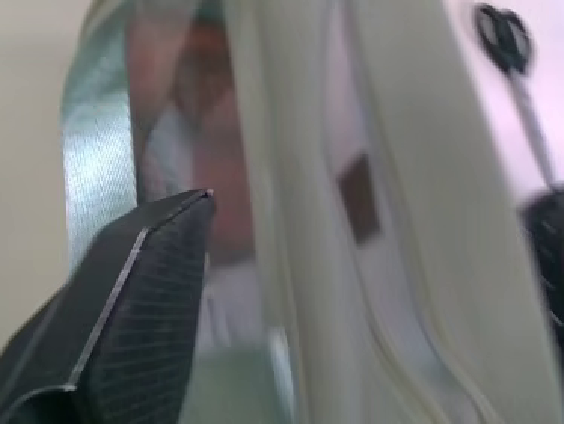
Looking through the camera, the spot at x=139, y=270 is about seventy-three millimetres away.
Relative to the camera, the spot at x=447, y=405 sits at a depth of one hundred thirty-nine millimetres.
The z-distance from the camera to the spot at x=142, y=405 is seventy-two millimetres.
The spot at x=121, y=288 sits sixty-nine millimetres from the camera.
